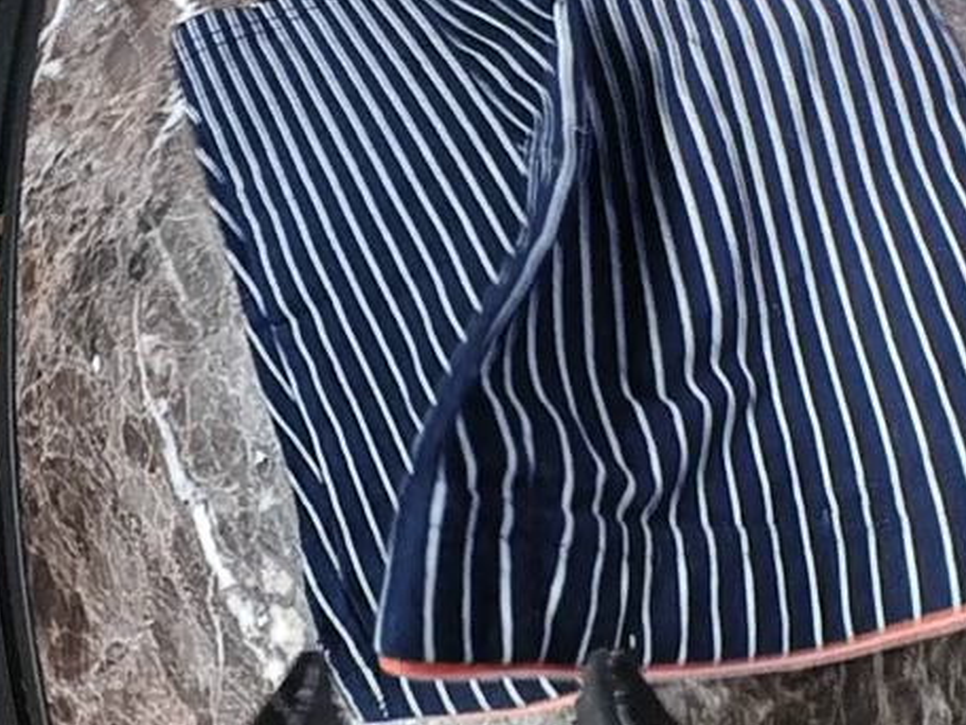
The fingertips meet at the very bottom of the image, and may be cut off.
How far forward until the jaws are level with the orange hem located at <731, 658> (millimeters)? Just the number.
29

Could you tell me how far to the left or right the orange hem located at <731, 658> is from the fingers (millimeters)? Just the number. Count right as positive.
+55

